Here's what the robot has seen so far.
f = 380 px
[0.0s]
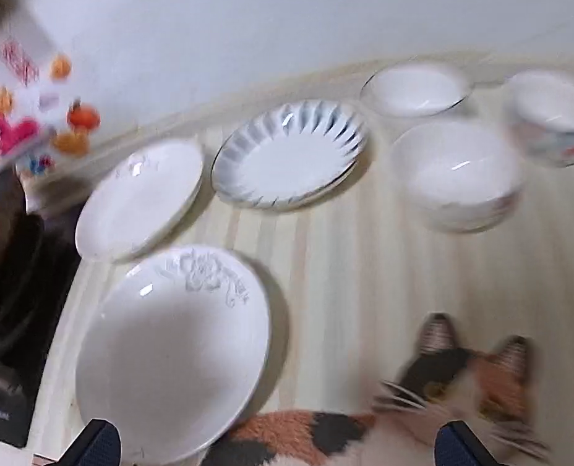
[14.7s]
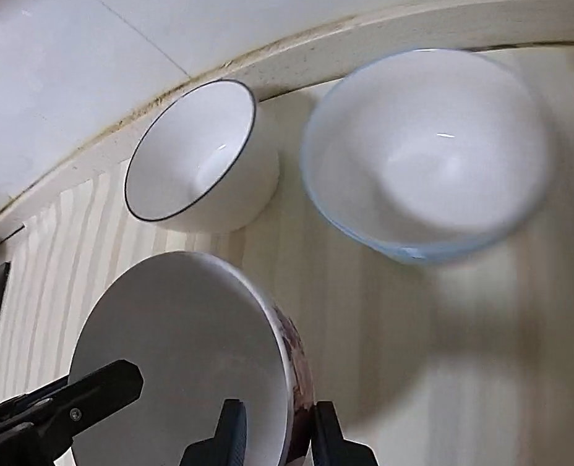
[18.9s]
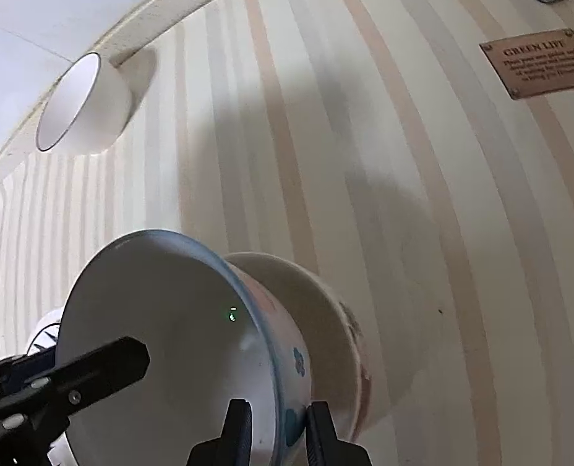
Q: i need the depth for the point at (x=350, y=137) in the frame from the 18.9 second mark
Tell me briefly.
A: It's about 0.229 m away.
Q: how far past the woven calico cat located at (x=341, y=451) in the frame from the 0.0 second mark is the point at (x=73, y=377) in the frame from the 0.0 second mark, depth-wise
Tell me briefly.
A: 0.120 m, approximately.
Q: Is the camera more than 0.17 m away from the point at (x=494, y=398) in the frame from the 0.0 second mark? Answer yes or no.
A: Yes.
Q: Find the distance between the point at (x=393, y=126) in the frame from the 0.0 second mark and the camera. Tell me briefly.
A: Approximately 0.394 m.
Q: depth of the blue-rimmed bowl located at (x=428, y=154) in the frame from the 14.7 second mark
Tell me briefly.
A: I'd say 0.219 m.
